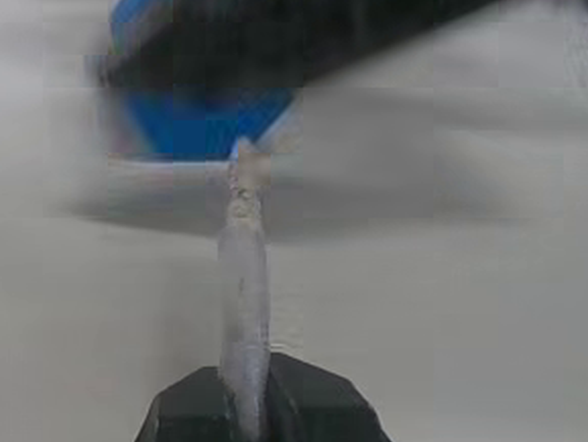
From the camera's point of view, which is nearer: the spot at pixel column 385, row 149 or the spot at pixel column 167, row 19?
spot at pixel column 167, row 19
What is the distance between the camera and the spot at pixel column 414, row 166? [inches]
7
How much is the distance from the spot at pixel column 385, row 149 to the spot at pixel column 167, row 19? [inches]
3
